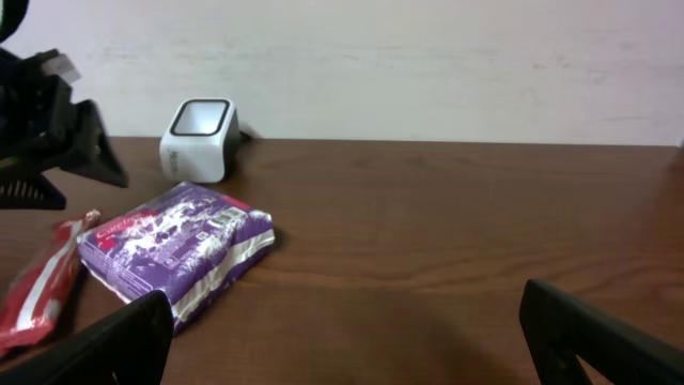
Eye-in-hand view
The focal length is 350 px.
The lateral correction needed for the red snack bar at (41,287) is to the left.
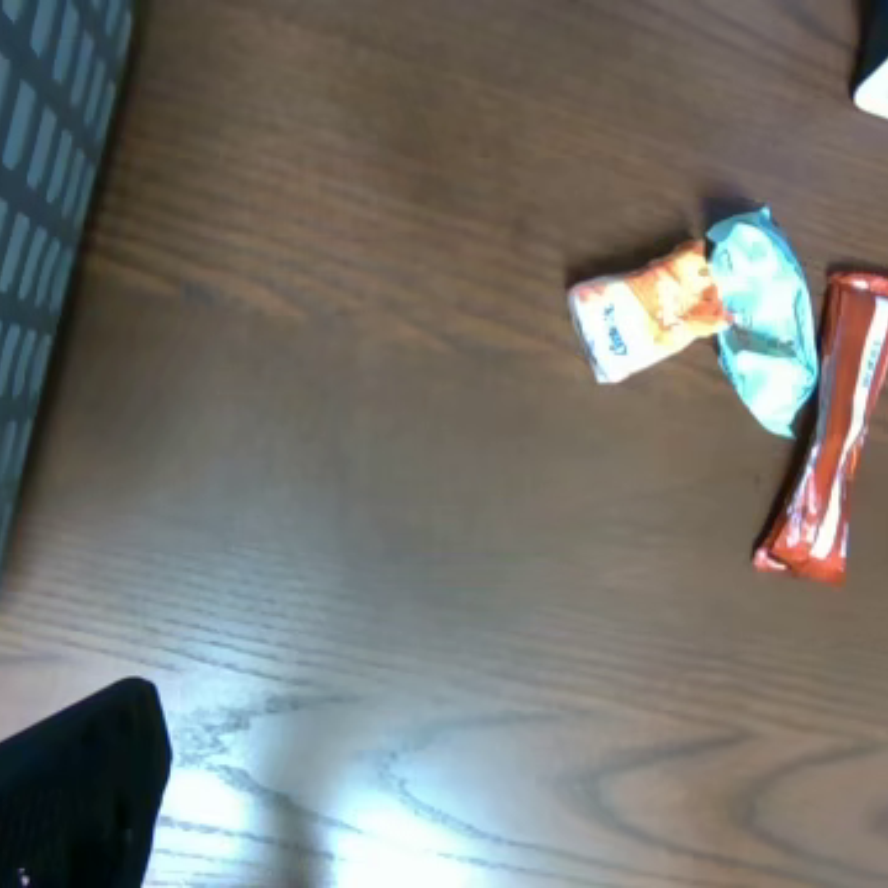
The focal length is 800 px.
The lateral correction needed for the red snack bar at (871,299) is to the right.
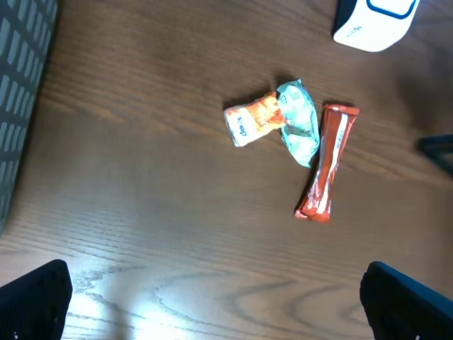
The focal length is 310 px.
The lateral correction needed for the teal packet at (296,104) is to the right.
